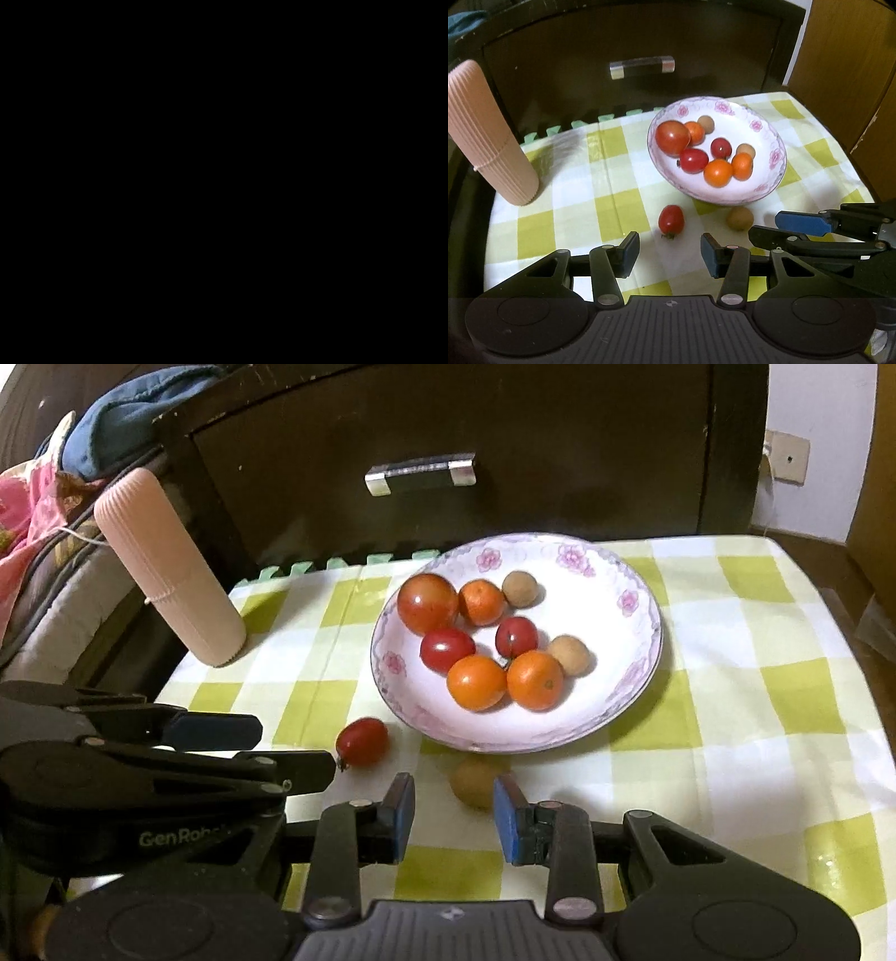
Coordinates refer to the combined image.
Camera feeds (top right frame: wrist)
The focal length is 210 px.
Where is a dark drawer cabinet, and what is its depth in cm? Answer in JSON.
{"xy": [641, 50], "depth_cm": 23.7}
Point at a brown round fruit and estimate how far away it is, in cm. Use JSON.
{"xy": [740, 218], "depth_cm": 20.8}
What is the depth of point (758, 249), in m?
0.210
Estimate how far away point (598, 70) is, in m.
0.243
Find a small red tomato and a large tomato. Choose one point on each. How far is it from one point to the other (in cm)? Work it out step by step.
Small red tomato: at (671, 220), depth ~ 20.3 cm
Large tomato: at (672, 138), depth ~ 23.0 cm
Gap across the image ~ 8.7 cm
Depth gap = 23.0 - 20.3 = 2.7 cm
Distance = sqrt(gap across the image**2 + depth gap**2) = sqrt(8.7**2 + 2.7**2) = 9.1 cm
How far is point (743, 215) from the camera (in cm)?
21.0
